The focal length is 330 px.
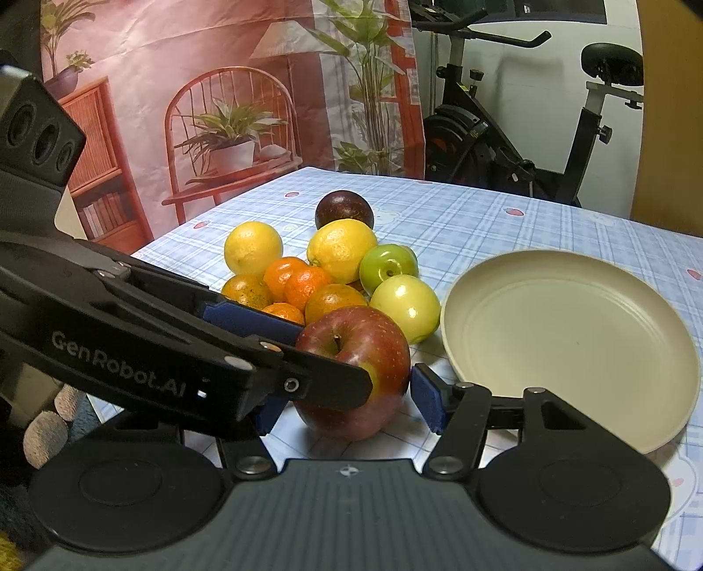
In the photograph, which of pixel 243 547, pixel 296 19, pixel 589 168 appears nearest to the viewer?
pixel 243 547

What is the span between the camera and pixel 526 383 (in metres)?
0.173

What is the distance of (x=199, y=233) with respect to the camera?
0.452 meters

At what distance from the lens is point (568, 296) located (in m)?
0.226

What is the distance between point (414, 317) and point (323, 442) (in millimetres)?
91

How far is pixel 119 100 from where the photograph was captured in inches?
24.67

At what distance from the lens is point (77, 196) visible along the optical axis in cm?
68.1

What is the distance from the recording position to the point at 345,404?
0.384 feet

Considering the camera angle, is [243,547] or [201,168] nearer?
[243,547]

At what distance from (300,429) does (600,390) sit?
0.186 metres

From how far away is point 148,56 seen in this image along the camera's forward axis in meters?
0.607

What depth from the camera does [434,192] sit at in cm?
47.1

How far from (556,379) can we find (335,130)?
3.379 ft

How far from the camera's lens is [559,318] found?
8.27 inches

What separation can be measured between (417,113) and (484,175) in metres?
0.338

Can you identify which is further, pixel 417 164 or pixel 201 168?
pixel 417 164

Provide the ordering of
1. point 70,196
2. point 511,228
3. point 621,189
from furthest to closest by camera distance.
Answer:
1. point 621,189
2. point 70,196
3. point 511,228

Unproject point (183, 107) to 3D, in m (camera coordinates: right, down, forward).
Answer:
(-0.462, -0.516, 0.741)

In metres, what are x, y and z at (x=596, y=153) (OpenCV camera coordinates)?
(0.898, -0.493, 0.859)

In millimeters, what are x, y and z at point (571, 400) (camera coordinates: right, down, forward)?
(133, 65, 155)

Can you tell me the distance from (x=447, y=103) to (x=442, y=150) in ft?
0.656

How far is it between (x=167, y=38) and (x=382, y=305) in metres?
0.964

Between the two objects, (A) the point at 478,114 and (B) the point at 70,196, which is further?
(A) the point at 478,114
